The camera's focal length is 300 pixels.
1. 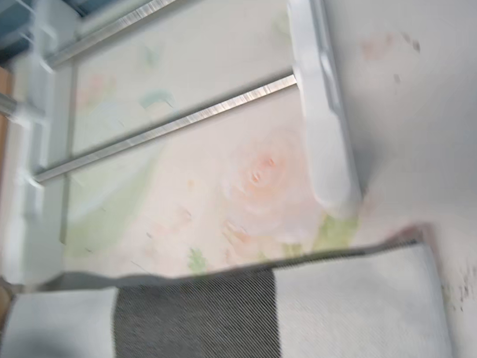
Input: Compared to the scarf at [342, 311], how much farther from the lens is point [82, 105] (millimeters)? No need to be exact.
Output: Around 272 millimetres
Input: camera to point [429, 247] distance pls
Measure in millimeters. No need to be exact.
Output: Around 185 millimetres
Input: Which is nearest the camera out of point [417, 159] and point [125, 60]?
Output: Point [417, 159]
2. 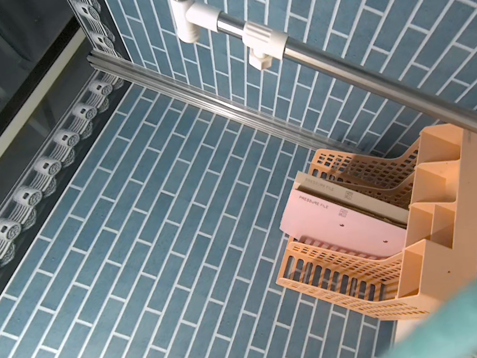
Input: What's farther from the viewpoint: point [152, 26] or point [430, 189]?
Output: Point [152, 26]
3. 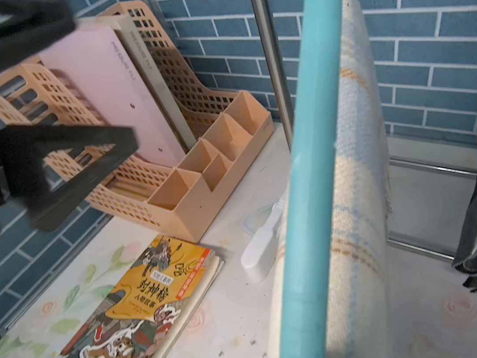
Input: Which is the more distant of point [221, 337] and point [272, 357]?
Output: Point [221, 337]
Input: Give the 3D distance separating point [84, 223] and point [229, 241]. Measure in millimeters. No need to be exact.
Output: Around 383 millimetres
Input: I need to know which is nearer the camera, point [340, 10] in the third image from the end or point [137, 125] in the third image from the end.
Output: Point [340, 10] in the third image from the end
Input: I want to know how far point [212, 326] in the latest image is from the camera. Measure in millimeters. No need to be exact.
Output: Around 438 millimetres
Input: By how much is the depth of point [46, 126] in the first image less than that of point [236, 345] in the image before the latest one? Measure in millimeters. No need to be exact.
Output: 215 millimetres
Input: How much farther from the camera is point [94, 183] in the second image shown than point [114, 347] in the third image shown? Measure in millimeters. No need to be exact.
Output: 336 millimetres
